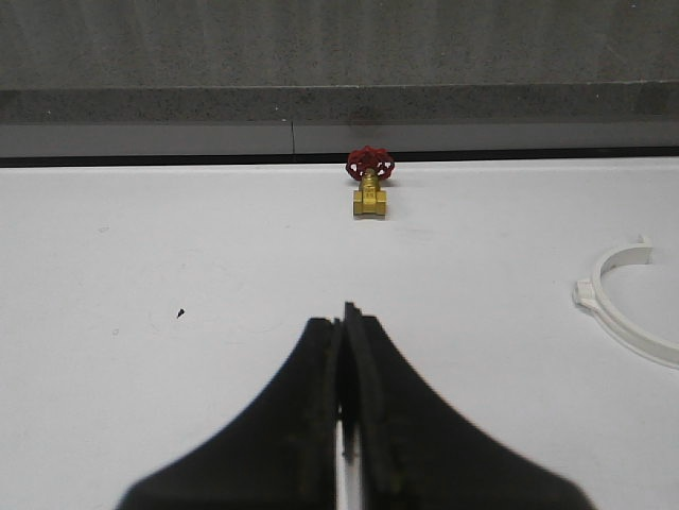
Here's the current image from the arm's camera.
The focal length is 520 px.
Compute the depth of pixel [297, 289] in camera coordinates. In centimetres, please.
46.5 cm

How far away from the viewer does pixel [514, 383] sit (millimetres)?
385 mm

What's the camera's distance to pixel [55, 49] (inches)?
21.5 in

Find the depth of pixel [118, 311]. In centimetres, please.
44.8 cm

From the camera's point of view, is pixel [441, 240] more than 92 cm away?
no

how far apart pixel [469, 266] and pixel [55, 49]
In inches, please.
18.7 in

